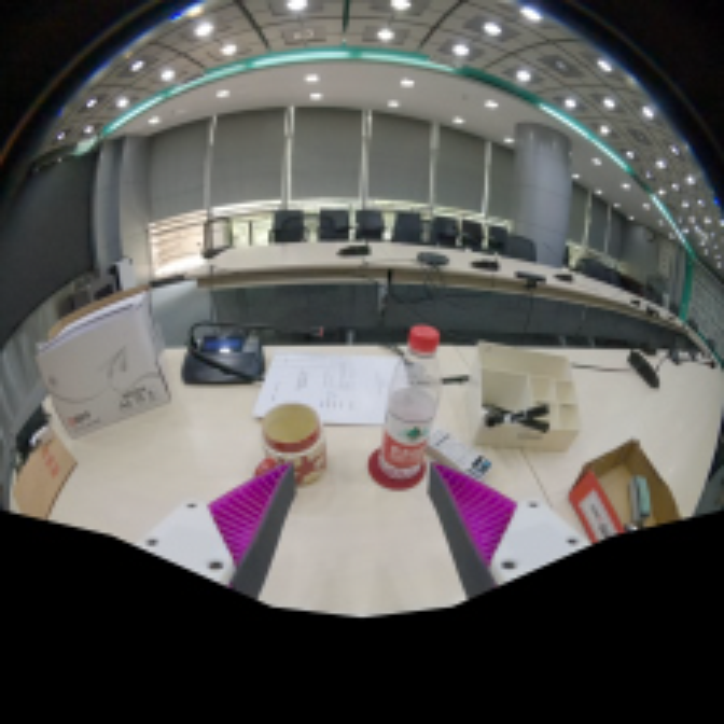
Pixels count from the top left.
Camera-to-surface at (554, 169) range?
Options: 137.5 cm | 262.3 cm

262.3 cm

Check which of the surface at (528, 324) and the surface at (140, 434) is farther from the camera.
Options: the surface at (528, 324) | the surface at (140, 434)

the surface at (528, 324)

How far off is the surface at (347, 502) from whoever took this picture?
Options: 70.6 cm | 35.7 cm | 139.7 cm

35.7 cm

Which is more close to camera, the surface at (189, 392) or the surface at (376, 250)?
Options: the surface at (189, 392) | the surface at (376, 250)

the surface at (189, 392)

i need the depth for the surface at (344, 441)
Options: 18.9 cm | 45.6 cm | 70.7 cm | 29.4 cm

45.6 cm

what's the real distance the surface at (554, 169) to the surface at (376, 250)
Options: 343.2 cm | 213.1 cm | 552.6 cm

343.2 cm

